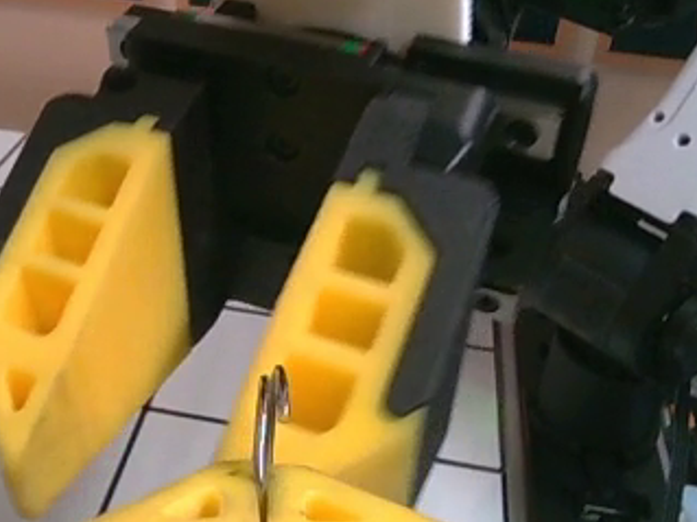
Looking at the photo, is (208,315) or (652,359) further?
(652,359)

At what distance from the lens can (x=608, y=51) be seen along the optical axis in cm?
71.2

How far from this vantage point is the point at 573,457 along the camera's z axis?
19.00 inches

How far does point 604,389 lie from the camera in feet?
1.49

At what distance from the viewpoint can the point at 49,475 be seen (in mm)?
133

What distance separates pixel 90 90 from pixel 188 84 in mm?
665

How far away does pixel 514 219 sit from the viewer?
0.17 m

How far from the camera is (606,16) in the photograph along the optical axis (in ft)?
0.81

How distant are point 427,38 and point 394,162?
34 millimetres

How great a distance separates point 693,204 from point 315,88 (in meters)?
0.29

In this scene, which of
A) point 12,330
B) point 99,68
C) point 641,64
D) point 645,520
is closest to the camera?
point 12,330

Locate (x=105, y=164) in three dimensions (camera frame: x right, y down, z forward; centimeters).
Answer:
(-4.2, -1.7, 14.6)

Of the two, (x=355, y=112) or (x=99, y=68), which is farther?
(x=99, y=68)

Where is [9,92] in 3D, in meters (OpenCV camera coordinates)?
(-0.321, -0.159, 0.782)

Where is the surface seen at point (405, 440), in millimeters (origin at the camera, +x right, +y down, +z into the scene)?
(7, 25, 123)

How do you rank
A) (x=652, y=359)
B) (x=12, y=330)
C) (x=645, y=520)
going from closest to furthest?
1. (x=12, y=330)
2. (x=652, y=359)
3. (x=645, y=520)

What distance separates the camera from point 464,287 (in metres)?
0.13

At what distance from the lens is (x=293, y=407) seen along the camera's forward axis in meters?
0.13

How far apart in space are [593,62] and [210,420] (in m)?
0.44

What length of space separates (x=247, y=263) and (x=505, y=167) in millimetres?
59

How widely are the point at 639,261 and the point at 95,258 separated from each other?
0.32 meters

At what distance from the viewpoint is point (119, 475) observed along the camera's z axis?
0.45 metres

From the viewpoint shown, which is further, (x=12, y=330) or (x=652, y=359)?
(x=652, y=359)
